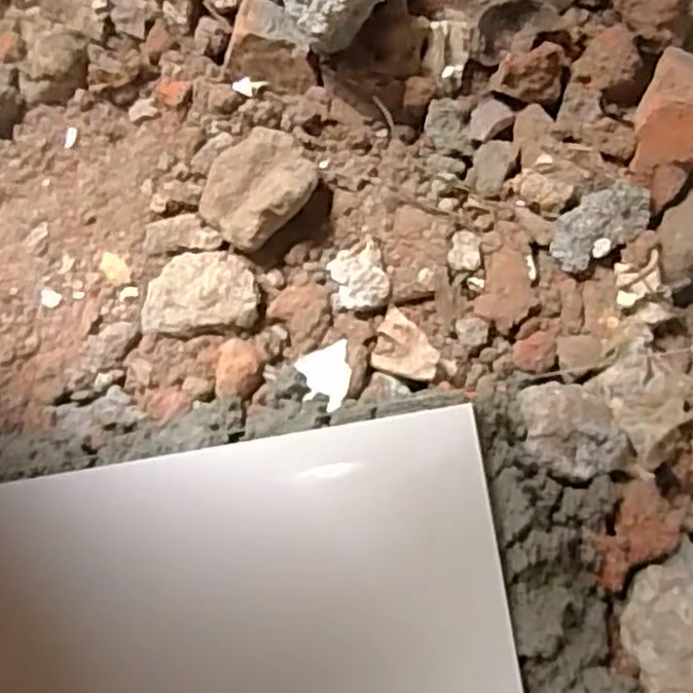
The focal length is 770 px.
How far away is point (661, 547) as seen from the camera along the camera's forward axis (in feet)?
1.319

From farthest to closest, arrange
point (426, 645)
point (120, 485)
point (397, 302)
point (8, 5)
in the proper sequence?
point (8, 5) > point (397, 302) > point (120, 485) > point (426, 645)

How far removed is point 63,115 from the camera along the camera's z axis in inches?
20.22

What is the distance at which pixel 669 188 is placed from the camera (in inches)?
16.76

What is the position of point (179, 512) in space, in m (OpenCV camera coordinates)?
(-0.082, 0.083, 0.400)

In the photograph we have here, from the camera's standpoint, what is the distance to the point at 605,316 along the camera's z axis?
424 millimetres

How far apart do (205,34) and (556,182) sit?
242 mm

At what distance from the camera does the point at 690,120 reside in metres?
0.398

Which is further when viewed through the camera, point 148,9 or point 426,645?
point 148,9

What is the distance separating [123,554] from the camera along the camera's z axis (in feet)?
1.318

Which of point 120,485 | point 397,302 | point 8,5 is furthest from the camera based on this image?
point 8,5

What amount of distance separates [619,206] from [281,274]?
202 mm

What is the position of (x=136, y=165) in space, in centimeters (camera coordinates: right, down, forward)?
(-12.9, -11.4, 49.6)

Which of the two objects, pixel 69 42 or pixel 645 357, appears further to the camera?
pixel 69 42

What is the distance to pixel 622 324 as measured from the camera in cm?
42.0

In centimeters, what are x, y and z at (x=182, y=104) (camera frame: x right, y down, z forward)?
(-9.9, -15.0, 48.5)

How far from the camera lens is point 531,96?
0.441 meters

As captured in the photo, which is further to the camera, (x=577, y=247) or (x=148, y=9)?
(x=148, y=9)

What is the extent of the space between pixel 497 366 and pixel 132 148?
0.266 meters

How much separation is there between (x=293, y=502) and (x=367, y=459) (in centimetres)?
4.2

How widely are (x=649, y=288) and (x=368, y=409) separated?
0.172 m

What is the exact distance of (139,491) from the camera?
40.5 cm

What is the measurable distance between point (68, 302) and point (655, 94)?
36.4 cm
